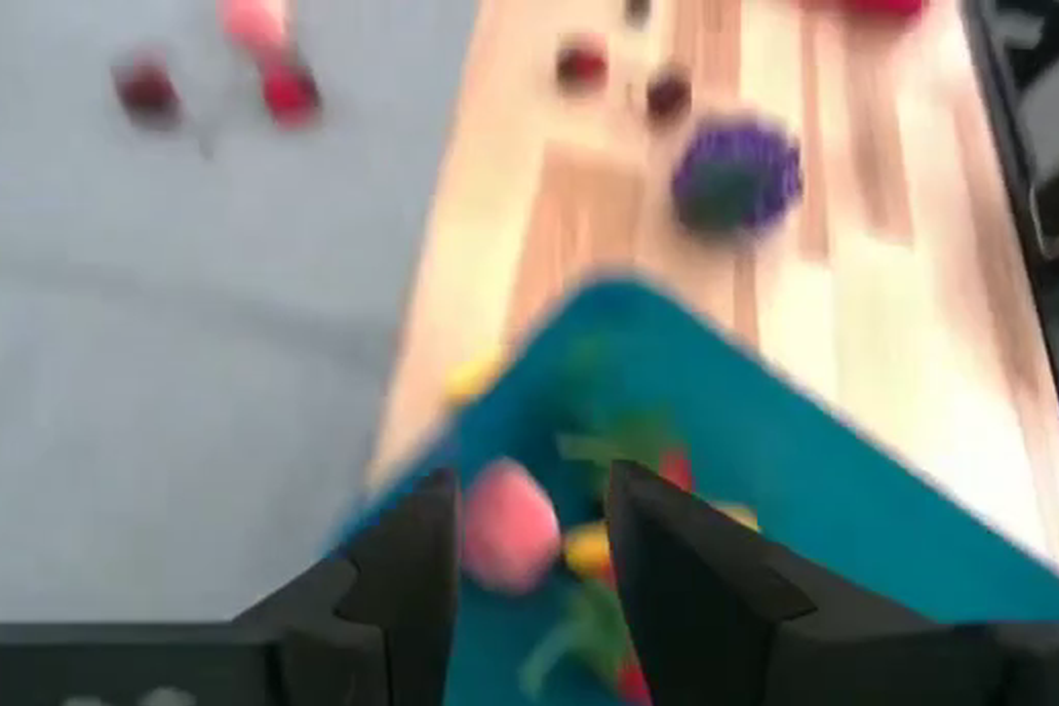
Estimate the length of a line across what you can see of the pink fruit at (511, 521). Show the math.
Real size ≈ 3.8 cm
Edges: (511, 462), (511, 594)
Size in the image = 594 − 462 = 132 px
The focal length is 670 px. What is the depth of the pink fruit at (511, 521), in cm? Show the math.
Distance from the camera = focal length × real size / size in the image = 670 × 3.8 / 132 = 19.3 cm
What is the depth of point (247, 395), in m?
0.23
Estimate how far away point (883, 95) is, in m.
0.36
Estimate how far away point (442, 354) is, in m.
0.24
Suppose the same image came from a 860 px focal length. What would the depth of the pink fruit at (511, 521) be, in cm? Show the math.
Distance from the camera = focal length × real size / size in the image = 860 × 3.8 / 132 = 24.8 cm
